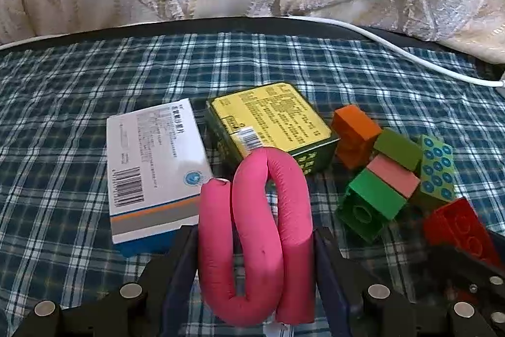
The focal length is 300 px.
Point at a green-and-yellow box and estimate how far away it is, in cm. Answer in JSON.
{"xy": [271, 122], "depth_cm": 18.5}
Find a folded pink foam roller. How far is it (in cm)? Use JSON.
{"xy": [257, 238], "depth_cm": 10.8}
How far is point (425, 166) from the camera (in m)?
0.190
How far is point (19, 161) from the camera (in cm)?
19.3
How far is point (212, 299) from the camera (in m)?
0.104
